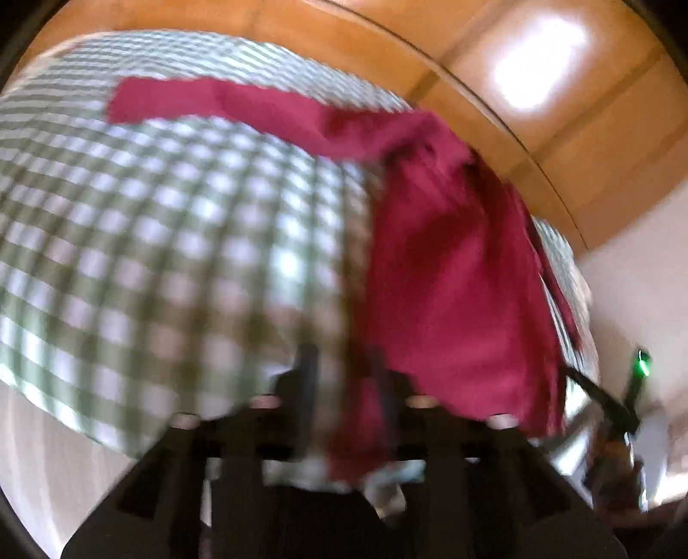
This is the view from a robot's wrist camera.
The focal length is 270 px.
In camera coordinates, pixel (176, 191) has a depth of 13.5 cm.
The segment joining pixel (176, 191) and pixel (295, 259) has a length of 9.0 cm.
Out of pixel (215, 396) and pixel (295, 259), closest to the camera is pixel (215, 396).
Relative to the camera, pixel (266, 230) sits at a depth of 15.6 cm.
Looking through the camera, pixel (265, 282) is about 14.0 cm away.
